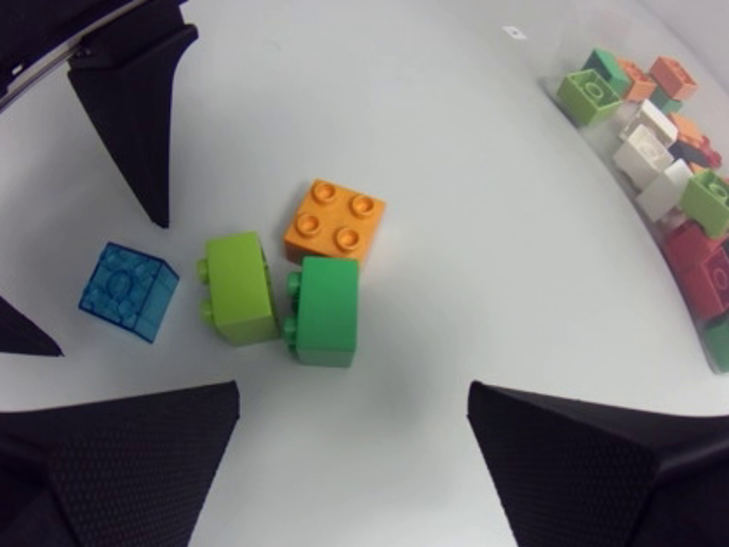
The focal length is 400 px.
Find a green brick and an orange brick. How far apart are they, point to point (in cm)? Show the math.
Green brick: pixel (322, 326), depth: about 12.4 cm
Orange brick: pixel (333, 225), depth: about 15.1 cm
Offset across the image: about 3.6 cm
Depth offset = 15.1 - 12.4 = 2.7 cm
Straight-line distance = sqrt(offset across the image^2 + depth offset^2) = sqrt(3.6^2 + 2.7^2) = 4.5 cm
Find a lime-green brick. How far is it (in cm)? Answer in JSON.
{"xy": [232, 269], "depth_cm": 12.9}
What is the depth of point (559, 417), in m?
0.062
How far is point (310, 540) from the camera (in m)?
0.126
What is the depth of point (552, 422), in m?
0.064
